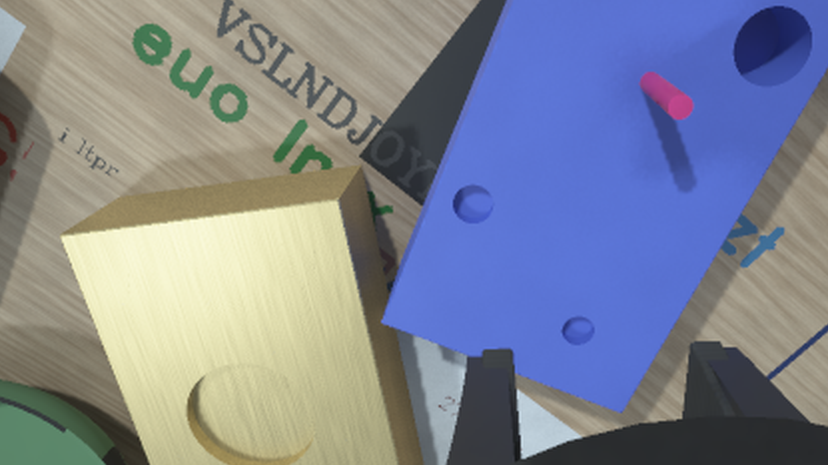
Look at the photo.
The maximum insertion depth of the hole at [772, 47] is 2.3 cm.
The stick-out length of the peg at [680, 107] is 3.3 cm.
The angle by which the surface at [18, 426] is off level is 0 deg.
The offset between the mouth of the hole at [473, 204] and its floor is 0.5 cm.
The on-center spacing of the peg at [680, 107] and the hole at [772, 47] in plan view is 3.0 cm.
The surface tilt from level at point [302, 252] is 0 deg.
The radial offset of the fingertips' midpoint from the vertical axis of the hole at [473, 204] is 2.7 cm.
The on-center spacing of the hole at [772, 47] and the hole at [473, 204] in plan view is 8.3 cm.
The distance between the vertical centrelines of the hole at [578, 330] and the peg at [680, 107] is 7.1 cm.
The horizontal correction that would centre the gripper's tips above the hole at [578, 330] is 2.8 cm.
